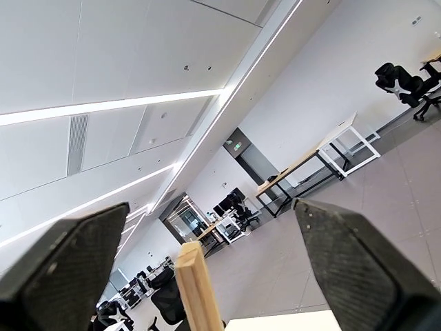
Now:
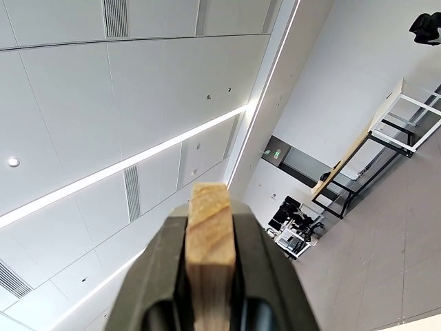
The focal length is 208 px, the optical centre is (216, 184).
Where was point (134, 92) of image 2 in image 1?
[105, 32]
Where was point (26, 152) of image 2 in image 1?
out of view
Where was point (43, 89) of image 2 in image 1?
out of view
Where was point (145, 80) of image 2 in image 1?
[121, 23]
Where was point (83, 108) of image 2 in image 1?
[38, 31]
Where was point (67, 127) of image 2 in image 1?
[14, 47]
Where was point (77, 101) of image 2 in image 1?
[34, 20]
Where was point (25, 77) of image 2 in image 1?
out of view
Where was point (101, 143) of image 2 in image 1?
[51, 78]
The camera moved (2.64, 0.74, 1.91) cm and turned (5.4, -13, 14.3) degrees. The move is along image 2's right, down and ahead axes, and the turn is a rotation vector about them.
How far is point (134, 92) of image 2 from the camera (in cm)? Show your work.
In image 1: (105, 32)
Lens distortion: small
Corrected for the turn = (105, 32) rotated by (-5.4, 13, -14.3) degrees = (138, 94)
Disparity in x = 138 - 134 = 4 px, too small to triangulate
Depth ≈ 173.6 cm
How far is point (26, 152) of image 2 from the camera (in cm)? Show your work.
In image 1: out of view, so can't triangulate
Depth ≈ 139.7 cm
